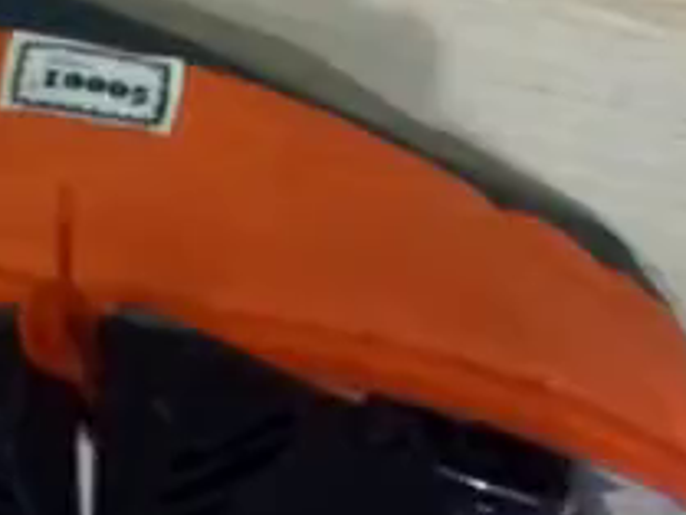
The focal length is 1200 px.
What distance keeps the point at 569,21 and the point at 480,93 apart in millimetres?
26

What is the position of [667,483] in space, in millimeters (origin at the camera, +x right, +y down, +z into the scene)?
(67, 48, 277)

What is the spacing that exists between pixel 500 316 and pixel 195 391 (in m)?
0.11

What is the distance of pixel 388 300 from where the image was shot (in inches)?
9.57

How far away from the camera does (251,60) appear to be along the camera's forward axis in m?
0.30

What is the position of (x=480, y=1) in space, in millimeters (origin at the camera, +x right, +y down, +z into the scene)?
(31, -61, 300)

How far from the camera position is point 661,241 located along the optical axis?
0.34 meters

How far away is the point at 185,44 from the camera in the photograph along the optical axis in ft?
0.93

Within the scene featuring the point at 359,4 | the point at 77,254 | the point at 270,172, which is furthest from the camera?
the point at 359,4

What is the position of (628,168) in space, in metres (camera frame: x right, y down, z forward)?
(0.070, -0.022, 0.325)

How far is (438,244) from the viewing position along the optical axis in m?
0.26

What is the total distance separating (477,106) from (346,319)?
9.5 cm

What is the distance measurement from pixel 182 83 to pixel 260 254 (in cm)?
4.3

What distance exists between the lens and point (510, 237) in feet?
0.91

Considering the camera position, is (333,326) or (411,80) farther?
(411,80)

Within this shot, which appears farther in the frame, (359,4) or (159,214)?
(359,4)

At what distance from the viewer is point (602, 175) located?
325mm

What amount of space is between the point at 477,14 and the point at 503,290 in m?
0.07

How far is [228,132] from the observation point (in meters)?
0.25

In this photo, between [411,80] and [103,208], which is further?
[411,80]

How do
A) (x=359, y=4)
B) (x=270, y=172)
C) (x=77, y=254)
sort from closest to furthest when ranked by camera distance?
(x=77, y=254) < (x=270, y=172) < (x=359, y=4)

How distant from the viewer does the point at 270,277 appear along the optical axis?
0.767 ft

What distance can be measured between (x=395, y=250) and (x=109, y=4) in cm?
9.4
